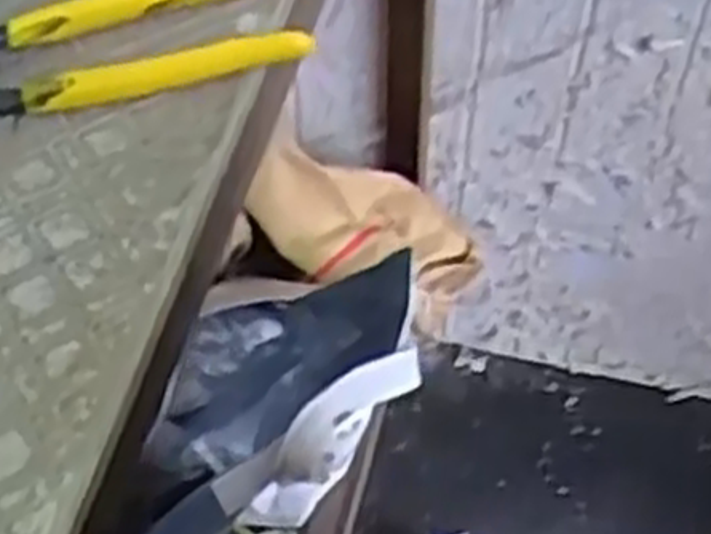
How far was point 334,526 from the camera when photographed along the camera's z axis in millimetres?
1048

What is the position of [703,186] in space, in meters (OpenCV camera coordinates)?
(0.280, -0.065, 0.998)

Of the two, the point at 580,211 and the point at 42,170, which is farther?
the point at 580,211

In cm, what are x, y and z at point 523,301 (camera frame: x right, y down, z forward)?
(16.0, 3.3, 117.7)

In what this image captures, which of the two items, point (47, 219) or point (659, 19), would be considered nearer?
point (47, 219)

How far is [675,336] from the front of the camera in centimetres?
115.7

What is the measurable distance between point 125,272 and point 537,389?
0.886 m

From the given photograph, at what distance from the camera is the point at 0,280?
400 millimetres

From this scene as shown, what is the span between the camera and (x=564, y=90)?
939mm

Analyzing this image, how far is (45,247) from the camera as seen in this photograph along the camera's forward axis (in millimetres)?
407

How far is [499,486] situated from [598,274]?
23.1cm

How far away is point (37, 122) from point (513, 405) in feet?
2.821

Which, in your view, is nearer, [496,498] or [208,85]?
[208,85]

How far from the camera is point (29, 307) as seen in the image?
39.4cm

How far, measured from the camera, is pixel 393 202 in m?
1.009

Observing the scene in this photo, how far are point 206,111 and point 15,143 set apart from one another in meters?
0.070

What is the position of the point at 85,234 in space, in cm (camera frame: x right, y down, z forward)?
(-9.2, -1.1, 41.1)

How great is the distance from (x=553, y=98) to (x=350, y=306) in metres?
0.247

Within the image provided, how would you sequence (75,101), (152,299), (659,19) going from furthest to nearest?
(659,19)
(75,101)
(152,299)

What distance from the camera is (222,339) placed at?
42.48 inches

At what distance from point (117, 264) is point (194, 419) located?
0.707 m

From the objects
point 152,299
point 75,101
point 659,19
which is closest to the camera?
point 152,299

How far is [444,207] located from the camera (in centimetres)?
109.8
